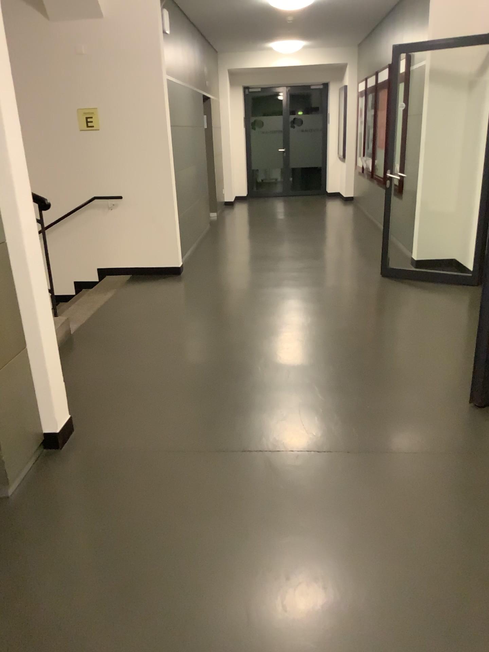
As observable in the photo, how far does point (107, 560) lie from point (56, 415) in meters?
0.92

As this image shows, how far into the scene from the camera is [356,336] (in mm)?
4086

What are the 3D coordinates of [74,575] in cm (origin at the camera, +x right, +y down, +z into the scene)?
(-61, 93, 195)

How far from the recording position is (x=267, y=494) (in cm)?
235

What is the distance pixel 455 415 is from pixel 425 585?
1265 millimetres

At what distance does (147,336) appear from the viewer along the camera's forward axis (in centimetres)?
425

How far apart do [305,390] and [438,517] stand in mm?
1247

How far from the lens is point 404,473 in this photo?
2.44 m

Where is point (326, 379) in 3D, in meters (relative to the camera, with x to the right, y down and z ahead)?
(0.52, 0.38, 3.41)

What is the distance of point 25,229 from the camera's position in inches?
96.7

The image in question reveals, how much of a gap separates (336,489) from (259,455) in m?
0.43

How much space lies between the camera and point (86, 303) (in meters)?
4.98

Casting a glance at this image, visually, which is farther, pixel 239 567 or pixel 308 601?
pixel 239 567

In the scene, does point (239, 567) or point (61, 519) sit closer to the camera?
point (239, 567)

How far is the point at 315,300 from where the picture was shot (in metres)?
4.95

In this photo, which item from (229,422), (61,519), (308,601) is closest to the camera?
(308,601)

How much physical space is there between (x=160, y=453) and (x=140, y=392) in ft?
2.35

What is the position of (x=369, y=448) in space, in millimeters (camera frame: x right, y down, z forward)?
(620, 637, 2650)

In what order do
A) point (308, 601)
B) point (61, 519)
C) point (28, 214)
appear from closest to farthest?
point (308, 601) → point (61, 519) → point (28, 214)

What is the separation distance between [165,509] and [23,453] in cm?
73

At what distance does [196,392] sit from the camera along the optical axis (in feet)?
10.9

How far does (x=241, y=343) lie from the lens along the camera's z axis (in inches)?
159

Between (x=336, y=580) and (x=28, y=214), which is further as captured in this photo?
(x=28, y=214)
